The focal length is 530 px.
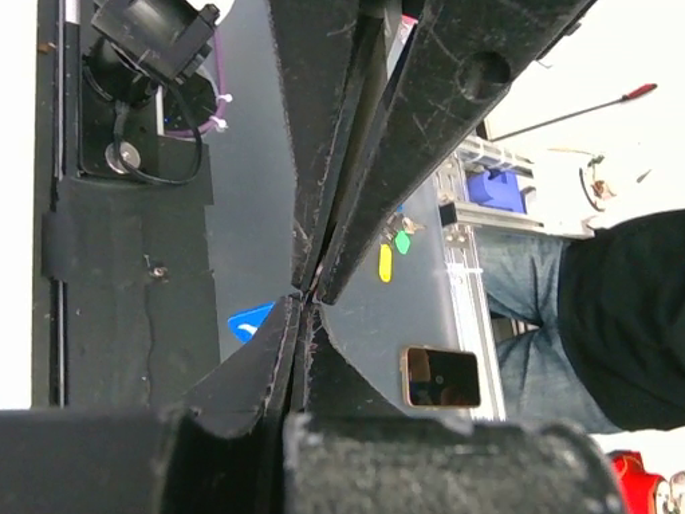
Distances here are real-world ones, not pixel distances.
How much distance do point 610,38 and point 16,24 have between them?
7.332 feet

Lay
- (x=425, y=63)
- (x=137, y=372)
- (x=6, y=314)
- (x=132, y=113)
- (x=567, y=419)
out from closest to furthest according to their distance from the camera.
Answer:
(x=425, y=63) < (x=6, y=314) < (x=137, y=372) < (x=132, y=113) < (x=567, y=419)

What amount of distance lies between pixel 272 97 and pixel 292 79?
0.538 meters

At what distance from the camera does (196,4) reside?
361 millimetres

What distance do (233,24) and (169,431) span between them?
0.630 meters

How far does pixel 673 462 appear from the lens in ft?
4.795

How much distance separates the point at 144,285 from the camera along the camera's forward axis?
1.482 ft

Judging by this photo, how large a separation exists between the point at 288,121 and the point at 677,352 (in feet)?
3.364

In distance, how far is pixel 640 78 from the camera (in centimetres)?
201.7

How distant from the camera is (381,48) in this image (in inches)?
3.83

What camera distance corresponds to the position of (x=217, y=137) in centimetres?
54.4

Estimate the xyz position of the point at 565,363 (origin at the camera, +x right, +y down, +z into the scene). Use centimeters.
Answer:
(42.6, 20.3, 102.8)

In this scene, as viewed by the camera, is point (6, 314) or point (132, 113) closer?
point (6, 314)

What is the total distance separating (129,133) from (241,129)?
135mm

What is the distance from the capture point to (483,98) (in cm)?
8.7

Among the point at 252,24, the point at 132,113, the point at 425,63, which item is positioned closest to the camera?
the point at 425,63

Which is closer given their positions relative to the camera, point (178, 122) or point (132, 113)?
point (132, 113)

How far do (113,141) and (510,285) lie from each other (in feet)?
2.653

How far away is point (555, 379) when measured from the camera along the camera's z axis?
3.388 feet

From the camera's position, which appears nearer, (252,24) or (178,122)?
(178,122)

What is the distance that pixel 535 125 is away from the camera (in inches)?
91.02

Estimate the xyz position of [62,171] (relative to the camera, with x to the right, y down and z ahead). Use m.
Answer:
(-0.235, -0.072, 0.428)

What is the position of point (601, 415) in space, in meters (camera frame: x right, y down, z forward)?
(0.487, 0.298, 1.011)
